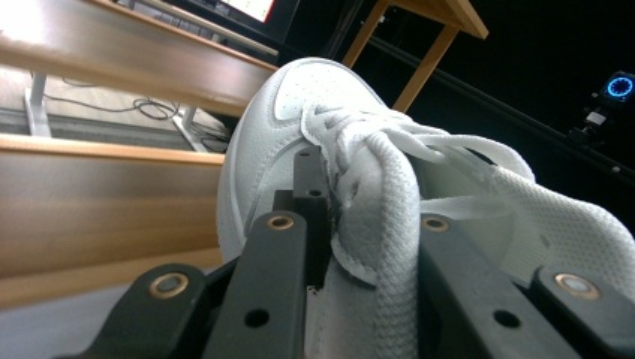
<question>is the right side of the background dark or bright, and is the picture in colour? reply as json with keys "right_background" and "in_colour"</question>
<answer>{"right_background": "dark", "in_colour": true}</answer>
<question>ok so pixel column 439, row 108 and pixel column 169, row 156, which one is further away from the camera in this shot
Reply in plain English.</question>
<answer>pixel column 439, row 108</answer>
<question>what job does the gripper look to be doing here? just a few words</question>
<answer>handling a white shoe</answer>
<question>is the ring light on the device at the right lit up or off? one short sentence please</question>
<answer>it's lit up, glowing blue.</answer>
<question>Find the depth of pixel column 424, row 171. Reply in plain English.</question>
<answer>Somewhere near 13.8 cm.</answer>
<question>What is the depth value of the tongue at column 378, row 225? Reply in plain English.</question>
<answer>Looks like 8.0 cm.</answer>
